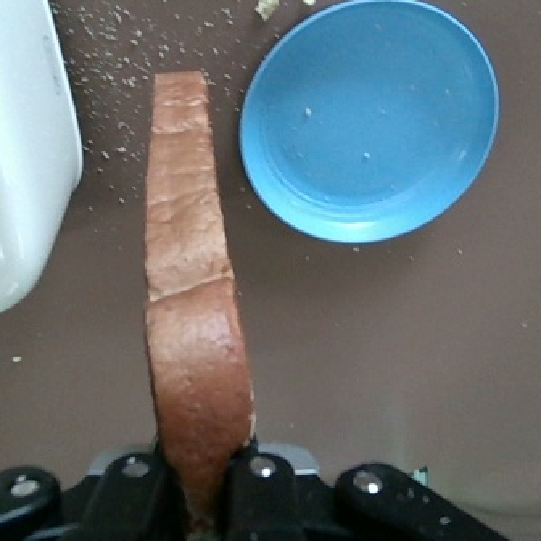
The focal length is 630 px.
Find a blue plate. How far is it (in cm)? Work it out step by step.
Pixel: (371, 110)
Edges: (249, 179), (488, 59)
Size in pixels = √((488 - 249)² + (179 - 59)²) = 267 px
Actual size ≈ 19.6 cm
Depth = focal length × actual size / size in pixels = 630 × 19.6 / 267 = 46.2 cm
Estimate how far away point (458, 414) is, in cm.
65.5
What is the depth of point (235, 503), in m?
0.102
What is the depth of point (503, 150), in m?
0.518
